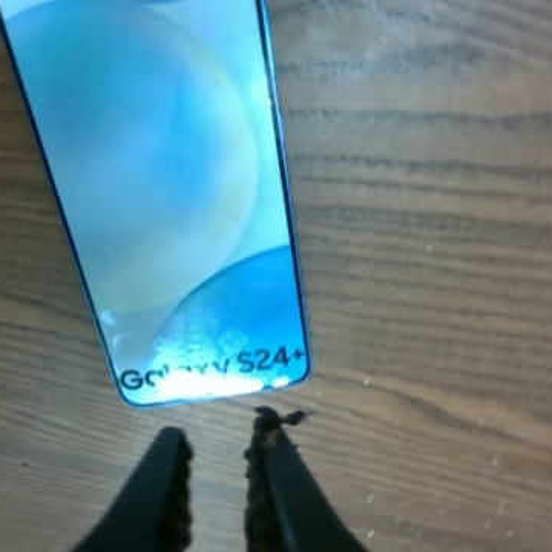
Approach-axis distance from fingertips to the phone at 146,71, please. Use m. The phone at 146,71 is 0.086 metres ahead.
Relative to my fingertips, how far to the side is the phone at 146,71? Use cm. About 1.6 centimetres left.
